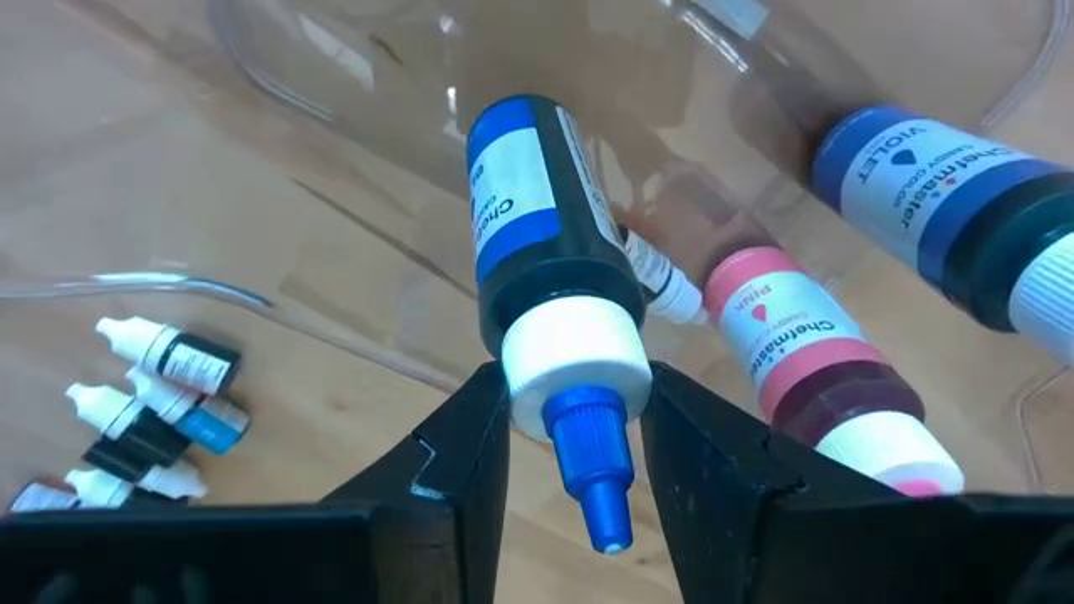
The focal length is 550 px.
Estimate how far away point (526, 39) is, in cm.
16.2
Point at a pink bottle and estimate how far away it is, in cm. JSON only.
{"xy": [836, 400], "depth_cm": 13.5}
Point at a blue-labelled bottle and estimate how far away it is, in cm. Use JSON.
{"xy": [561, 302], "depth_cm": 10.0}
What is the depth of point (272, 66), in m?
0.164
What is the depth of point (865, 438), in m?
0.125
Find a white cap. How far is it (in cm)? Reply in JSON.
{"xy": [881, 443], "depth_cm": 12.3}
